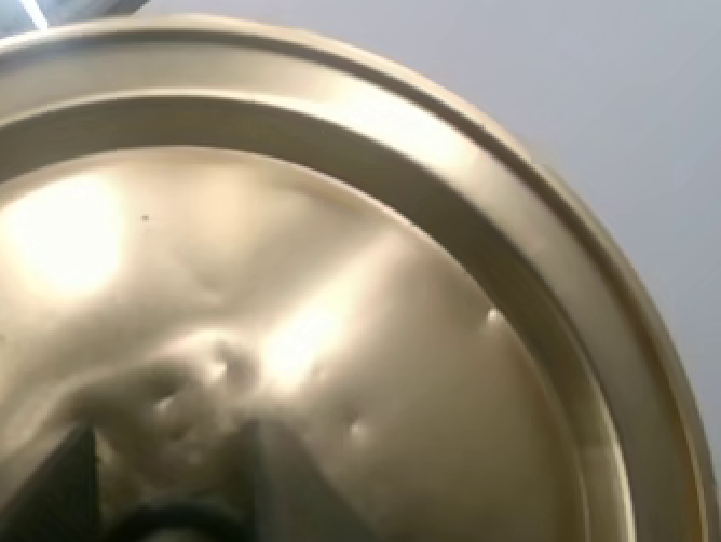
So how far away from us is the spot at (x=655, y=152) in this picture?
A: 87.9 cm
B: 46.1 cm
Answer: B: 46.1 cm
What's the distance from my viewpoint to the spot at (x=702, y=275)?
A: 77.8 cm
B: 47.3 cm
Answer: B: 47.3 cm
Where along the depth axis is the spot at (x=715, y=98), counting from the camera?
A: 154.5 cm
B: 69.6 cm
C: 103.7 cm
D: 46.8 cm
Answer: D: 46.8 cm
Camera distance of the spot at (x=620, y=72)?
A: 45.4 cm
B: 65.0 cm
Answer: A: 45.4 cm
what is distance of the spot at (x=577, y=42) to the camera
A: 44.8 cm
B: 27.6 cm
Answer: A: 44.8 cm
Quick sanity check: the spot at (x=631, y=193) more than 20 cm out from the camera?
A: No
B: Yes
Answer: B: Yes
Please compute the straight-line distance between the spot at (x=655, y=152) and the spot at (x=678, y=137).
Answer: 1.6 cm.
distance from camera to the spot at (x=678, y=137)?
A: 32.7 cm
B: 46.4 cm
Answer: B: 46.4 cm
